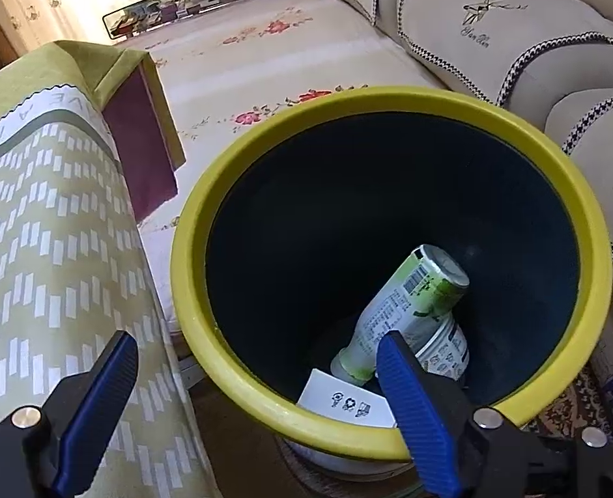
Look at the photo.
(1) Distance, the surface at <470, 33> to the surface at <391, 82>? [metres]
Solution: ~0.352 metres
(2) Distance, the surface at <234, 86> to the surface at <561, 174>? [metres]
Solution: ~1.236 metres
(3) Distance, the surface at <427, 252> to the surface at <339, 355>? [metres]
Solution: ~0.129 metres
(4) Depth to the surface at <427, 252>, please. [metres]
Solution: ~0.306 metres
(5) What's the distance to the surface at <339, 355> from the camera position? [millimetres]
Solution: ~365 millimetres
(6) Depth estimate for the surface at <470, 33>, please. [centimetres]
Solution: ~78.4 centimetres
